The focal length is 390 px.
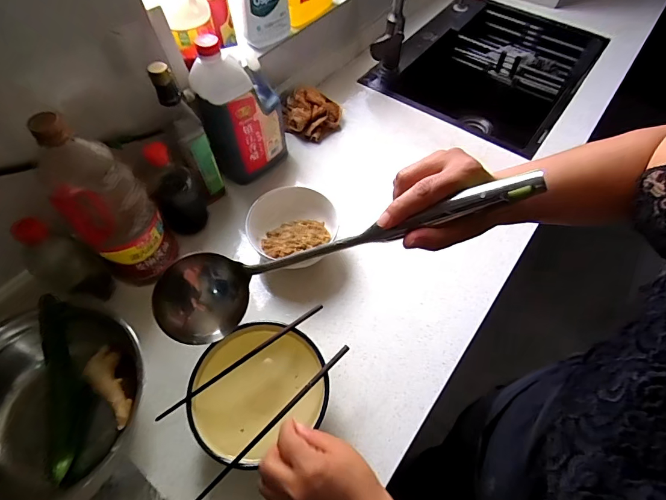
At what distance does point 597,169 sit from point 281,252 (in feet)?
1.458

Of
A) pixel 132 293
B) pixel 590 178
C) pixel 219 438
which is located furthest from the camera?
pixel 132 293

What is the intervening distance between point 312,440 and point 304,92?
2.258 feet

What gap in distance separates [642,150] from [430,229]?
0.237 m

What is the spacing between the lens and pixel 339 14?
2.881 ft

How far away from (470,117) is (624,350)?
1.082 m

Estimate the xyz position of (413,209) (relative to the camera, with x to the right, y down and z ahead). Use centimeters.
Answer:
(6.5, -3.3, 31.2)

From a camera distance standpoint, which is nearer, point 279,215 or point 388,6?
point 279,215

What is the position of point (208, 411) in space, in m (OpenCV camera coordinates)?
(-0.162, 0.211, 0.506)

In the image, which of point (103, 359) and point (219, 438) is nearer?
point (219, 438)

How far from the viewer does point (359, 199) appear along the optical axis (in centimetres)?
86.6

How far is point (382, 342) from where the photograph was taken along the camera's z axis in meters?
0.611

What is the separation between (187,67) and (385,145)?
1.394 ft

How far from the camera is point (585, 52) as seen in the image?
41.31 inches

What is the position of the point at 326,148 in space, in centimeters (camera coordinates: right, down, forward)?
(-1.4, -22.3, 85.3)

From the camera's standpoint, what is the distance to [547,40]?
109.1cm

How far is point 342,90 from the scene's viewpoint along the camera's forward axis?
3.474 ft

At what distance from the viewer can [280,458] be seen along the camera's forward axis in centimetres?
37.7

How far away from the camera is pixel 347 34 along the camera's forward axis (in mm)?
941

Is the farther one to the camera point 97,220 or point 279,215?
point 279,215

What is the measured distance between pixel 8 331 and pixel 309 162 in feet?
1.916

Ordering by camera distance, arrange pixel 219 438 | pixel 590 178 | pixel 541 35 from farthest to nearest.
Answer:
pixel 541 35 → pixel 219 438 → pixel 590 178

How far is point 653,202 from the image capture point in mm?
290
